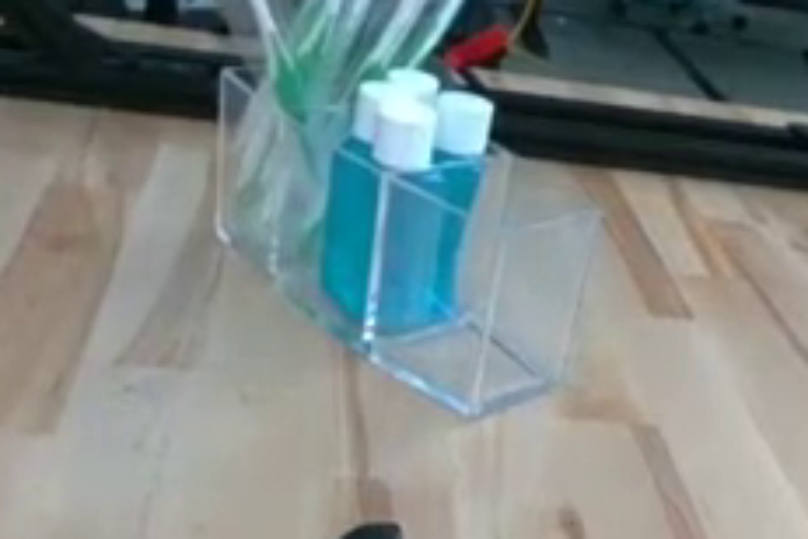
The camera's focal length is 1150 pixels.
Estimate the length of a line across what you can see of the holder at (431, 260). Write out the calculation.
Actual size ≈ 17.2 cm
Edge pixels: (217, 202), (579, 309)
Size in pixels = sqrt((579 - 217)^2 + (309 - 202)^2) = 377 px
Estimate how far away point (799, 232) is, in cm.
68.4
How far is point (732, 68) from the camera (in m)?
4.417
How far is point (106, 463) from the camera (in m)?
0.371
